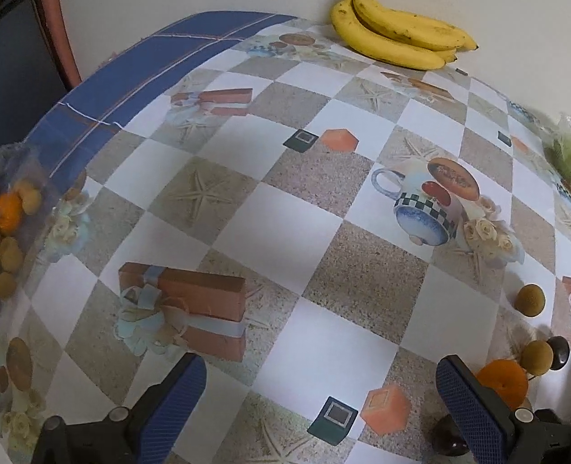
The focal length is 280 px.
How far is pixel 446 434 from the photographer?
0.100 meters

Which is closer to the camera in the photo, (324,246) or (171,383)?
(171,383)

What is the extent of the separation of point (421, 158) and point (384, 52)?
19.5 centimetres

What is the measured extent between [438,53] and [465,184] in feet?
0.786

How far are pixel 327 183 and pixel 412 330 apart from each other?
0.388 feet

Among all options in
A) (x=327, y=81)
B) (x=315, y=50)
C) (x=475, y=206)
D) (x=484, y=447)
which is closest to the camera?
(x=484, y=447)

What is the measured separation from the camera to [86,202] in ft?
0.669

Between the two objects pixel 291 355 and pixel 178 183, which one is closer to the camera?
pixel 291 355

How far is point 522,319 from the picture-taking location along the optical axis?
0.481 feet

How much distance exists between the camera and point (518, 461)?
30 mm

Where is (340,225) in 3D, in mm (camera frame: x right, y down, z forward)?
(37, -5, 185)

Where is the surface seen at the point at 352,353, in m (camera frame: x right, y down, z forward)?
(0.037, 0.069, 0.144)

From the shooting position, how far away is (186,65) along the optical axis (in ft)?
1.012

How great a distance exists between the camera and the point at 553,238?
18.1 centimetres

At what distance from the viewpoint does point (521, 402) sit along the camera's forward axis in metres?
0.096

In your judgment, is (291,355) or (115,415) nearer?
(115,415)

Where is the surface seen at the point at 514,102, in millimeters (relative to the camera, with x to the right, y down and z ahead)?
(362, -238, 306)

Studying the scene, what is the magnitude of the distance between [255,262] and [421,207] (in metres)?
0.128

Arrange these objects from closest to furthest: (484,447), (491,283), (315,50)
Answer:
(484,447) < (491,283) < (315,50)

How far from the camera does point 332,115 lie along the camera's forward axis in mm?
240

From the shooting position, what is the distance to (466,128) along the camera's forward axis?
0.807 ft

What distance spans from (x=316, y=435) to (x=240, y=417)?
0.044 meters

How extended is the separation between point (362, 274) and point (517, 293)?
132mm
